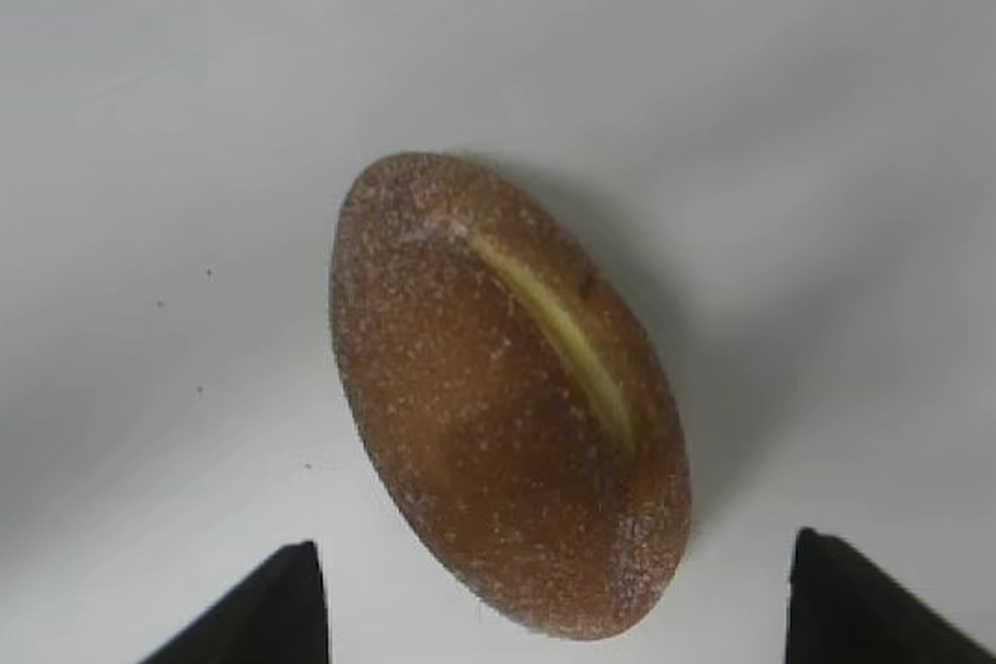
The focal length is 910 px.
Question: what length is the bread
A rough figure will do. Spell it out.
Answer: one hundred fifteen millimetres

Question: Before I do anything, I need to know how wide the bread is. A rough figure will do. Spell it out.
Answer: fifty-nine millimetres

